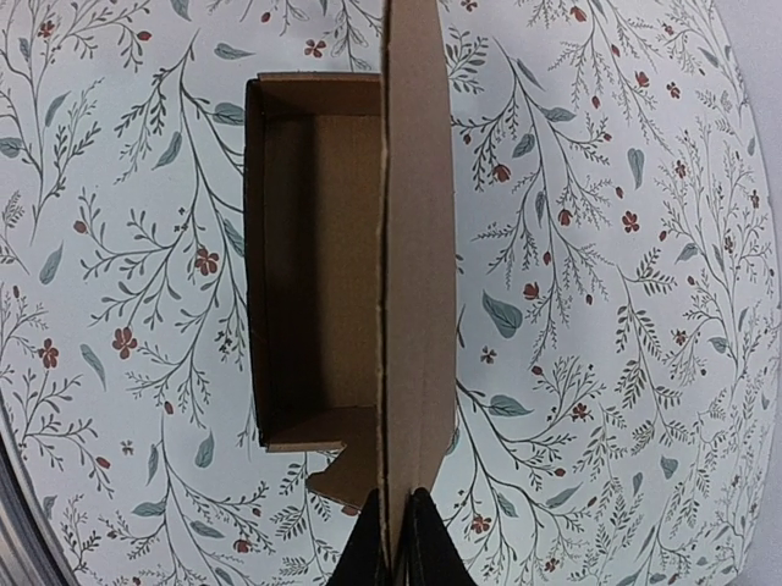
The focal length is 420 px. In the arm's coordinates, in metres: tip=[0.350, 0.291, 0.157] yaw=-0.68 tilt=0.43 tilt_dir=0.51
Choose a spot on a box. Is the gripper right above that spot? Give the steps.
Box: pixel (351, 259)
Where the gripper would land: (353, 374)
Offset right in the picture ≈ 0.001 m
Offset up in the picture ≈ 0.066 m
Picture right, in the arm's axes = (cos(yaw), sin(yaw)) = (cos(-0.68), sin(-0.68)) = (0.778, -0.629)
Picture up, in the arm's axes = (-sin(yaw), cos(yaw)) = (0.629, 0.778)
Move = offset right · picture right + offset up · picture up = 0.001 · (0.778, -0.629) + 0.066 · (0.629, 0.778) = (0.042, 0.051) m
New position = tip + move = (0.350, 0.291) + (0.042, 0.051) = (0.392, 0.342) m
Length of the move = √(0.042² + 0.051²) = 0.066 m
Lined up (within 0.02 m)? 0.066 ≥ 0.02, so no
